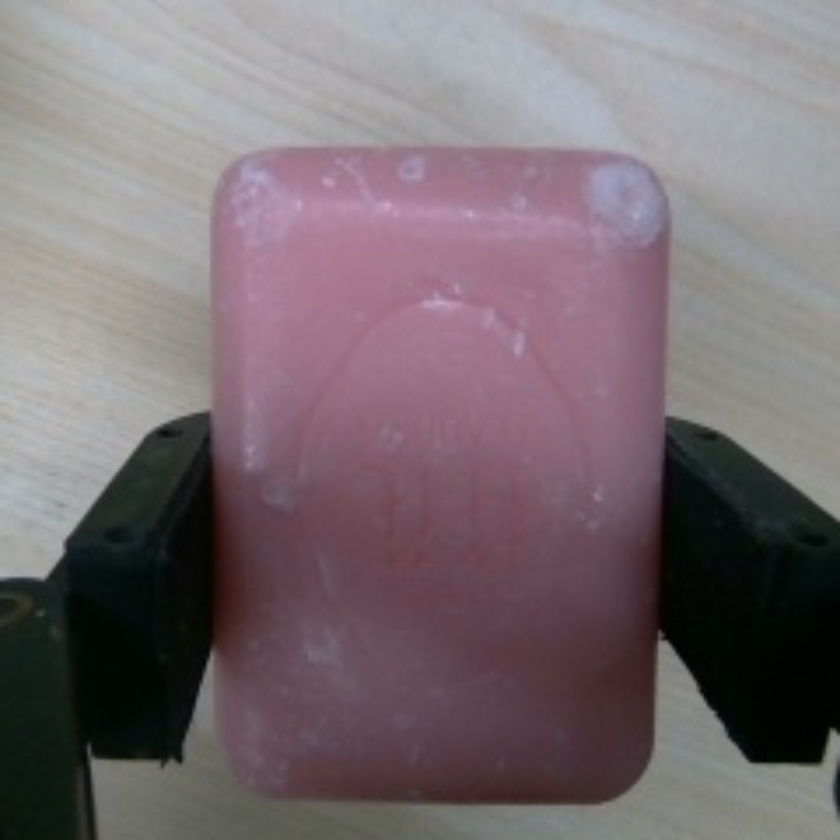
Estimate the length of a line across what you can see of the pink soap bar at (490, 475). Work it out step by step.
True size ≈ 4.9 cm
Edge pixels: (215, 475), (659, 475)
Apparent size = 659 - 215 = 444 px
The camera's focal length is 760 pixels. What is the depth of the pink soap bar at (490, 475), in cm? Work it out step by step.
Depth = focal length * true size / apparent size = 760 * 4.9 / 444 = 8.4 cm
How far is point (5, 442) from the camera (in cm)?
14.8
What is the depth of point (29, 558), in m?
0.151
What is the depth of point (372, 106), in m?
0.141
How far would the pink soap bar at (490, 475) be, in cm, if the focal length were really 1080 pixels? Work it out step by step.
Depth = focal length * true size / apparent size = 1080 * 4.9 / 444 = 11.9 cm
